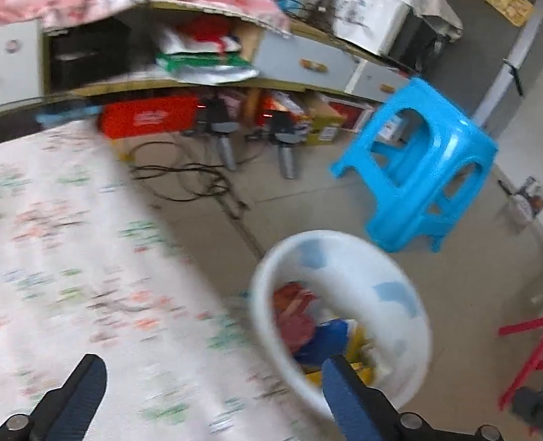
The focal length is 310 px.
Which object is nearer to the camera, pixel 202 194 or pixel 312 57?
pixel 202 194

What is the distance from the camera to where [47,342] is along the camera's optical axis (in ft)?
0.45

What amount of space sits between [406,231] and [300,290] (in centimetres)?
65.3

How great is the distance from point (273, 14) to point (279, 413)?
87.5 centimetres

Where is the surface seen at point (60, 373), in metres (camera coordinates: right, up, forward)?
(-0.119, -0.084, 0.129)

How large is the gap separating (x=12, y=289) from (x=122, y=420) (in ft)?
0.38

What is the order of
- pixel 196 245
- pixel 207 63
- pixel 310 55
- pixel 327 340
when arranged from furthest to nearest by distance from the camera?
pixel 310 55
pixel 207 63
pixel 196 245
pixel 327 340

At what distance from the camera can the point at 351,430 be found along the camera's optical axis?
0.07 m

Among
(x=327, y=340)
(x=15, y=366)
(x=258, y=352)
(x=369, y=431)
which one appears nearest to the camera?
(x=369, y=431)

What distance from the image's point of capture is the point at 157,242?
0.22 metres

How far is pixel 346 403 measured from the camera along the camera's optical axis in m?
0.08

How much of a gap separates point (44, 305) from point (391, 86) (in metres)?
1.47

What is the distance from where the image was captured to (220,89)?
2.910 feet

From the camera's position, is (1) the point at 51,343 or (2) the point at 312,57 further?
(2) the point at 312,57

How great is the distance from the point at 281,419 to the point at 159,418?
0.253 ft

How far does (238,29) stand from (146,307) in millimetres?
863

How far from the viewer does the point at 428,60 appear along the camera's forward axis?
1.22m

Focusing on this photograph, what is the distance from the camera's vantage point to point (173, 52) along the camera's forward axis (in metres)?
0.68

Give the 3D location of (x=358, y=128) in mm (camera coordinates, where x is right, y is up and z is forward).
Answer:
(429, 450, 1410)

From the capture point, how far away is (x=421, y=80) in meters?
0.79

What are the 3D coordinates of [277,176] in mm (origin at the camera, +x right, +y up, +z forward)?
(19, 132, 923)

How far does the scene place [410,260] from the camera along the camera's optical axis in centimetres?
89.1

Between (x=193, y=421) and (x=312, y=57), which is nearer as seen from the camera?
(x=193, y=421)
